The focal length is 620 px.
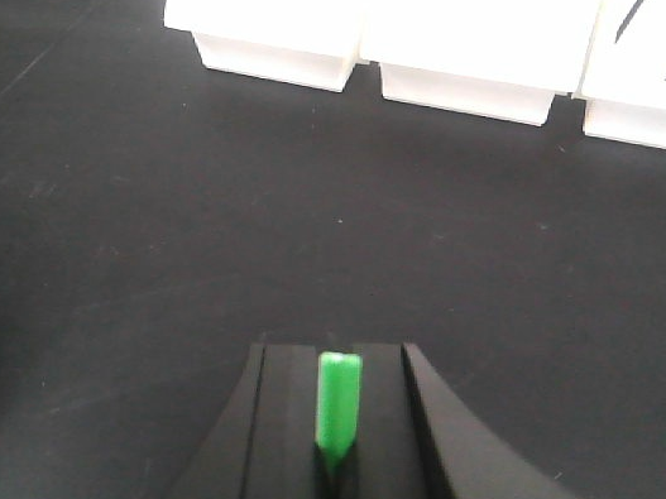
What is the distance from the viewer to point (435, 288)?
0.395 metres

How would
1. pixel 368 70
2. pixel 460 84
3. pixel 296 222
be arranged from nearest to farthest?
1. pixel 296 222
2. pixel 460 84
3. pixel 368 70

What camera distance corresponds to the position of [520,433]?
13.24 inches

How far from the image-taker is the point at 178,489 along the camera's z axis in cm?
7.7

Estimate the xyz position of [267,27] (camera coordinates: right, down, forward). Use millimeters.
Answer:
(-50, -170, 474)

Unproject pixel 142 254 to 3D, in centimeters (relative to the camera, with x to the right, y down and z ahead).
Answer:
(-12.7, 0.3, 42.0)

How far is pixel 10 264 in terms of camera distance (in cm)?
41.9

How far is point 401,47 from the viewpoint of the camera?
451 millimetres

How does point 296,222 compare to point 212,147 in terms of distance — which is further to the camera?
point 212,147

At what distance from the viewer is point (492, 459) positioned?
0.080 m

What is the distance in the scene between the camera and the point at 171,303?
0.395 meters

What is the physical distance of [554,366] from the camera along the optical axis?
0.360 metres

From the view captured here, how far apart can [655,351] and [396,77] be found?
265 mm

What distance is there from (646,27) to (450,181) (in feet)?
0.581

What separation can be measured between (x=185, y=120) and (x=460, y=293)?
0.866 feet

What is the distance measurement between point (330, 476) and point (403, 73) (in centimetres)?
43.0

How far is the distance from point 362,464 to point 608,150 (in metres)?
0.439

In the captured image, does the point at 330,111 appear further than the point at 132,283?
Yes

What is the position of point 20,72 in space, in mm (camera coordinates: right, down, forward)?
(-275, -157, 553)

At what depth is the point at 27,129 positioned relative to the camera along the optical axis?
0.503 meters

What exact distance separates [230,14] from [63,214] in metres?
0.196

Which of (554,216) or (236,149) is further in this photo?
(236,149)

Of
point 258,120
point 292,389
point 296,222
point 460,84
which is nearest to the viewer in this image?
point 292,389
